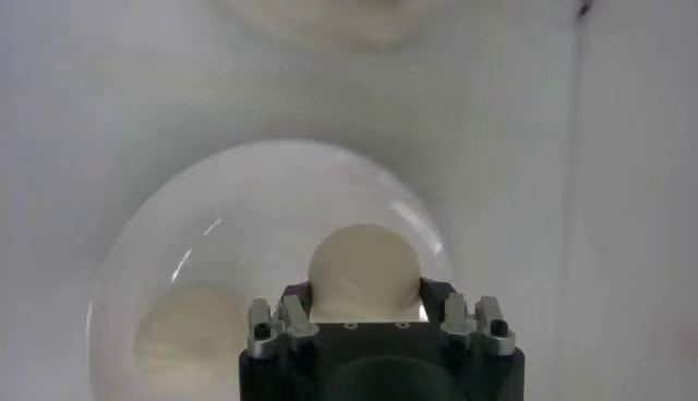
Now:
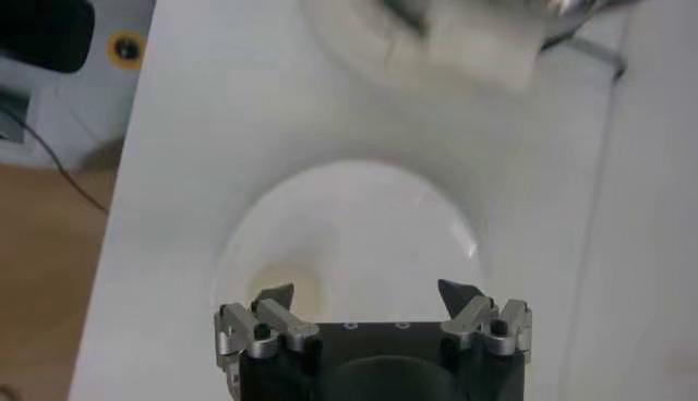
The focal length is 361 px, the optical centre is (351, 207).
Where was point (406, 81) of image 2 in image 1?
[326, 35]
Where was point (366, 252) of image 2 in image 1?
[300, 256]
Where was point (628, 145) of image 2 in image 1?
[602, 90]
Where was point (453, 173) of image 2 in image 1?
[399, 145]
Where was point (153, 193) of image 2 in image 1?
out of view
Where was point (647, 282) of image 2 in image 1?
[642, 249]
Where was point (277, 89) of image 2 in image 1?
[153, 60]
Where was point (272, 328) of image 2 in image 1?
on the gripper
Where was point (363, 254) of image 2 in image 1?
[296, 259]
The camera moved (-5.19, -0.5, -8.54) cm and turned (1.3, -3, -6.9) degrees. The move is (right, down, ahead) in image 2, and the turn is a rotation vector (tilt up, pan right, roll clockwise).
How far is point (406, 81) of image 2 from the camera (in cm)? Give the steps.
Same point in image 1: (326, 35)
Lens distortion: small
With the camera's turn undone = (326, 35) rotated by (-1.3, 3, 6.9) degrees = (365, 44)
Parallax in x = 365 - 406 = -41 px
Pixels from centre = 365 - 351 = 14 px
Depth = (focal length · move right - pixels from centre · move ahead) / parallax = (361 · (-5.19) - 14 · (-8.54)) / (-41) = (-1873.59 - (-119.56)) / (-41) = -1754.03 / (-41) = 42.8 cm
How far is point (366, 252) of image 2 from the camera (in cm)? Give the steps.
Same point in image 1: (300, 256)
Lens distortion: small
With the camera's turn undone = (300, 256) rotated by (-1.3, 3, 6.9) degrees = (313, 259)
Parallax in x = 313 - 366 = -53 px
Pixels from centre = 313 - 351 = -38 px
Depth = (focal length · move right - pixels from centre · move ahead) / parallax = (361 · (-5.19) - (-38) · (-8.54)) / (-53) = (-1873.59 - 324.52) / (-53) = -2198.11 / (-53) = 41.5 cm
